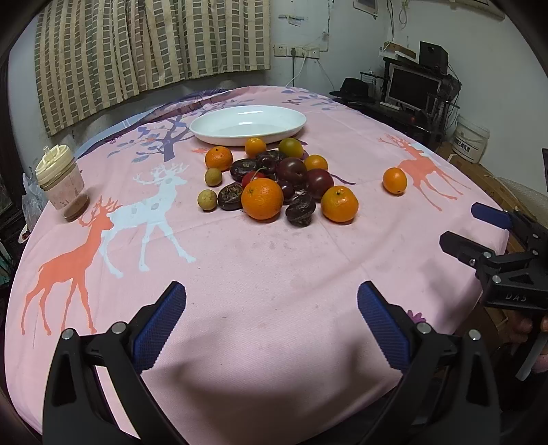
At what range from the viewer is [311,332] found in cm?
14.2

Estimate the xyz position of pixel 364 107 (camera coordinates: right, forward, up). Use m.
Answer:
(0.609, 1.114, 0.767)

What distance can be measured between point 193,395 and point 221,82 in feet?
4.509

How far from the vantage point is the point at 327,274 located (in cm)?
18.2

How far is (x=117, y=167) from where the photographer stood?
35.3cm

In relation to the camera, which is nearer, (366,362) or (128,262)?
(366,362)

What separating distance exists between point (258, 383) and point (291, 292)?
81 mm

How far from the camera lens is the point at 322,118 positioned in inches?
19.51

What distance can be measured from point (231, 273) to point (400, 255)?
0.563 feet

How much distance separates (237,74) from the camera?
1034mm

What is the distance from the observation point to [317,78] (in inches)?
47.42

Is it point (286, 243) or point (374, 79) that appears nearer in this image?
point (286, 243)

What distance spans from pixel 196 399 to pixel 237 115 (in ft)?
1.864

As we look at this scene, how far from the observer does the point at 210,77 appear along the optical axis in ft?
3.236

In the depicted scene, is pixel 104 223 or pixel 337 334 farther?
pixel 104 223

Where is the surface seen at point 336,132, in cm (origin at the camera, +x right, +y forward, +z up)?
(14.7, 42.7, 20.8)

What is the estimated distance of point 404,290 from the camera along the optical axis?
0.158 metres

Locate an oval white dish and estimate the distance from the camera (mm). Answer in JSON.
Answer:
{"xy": [248, 125], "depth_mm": 462}
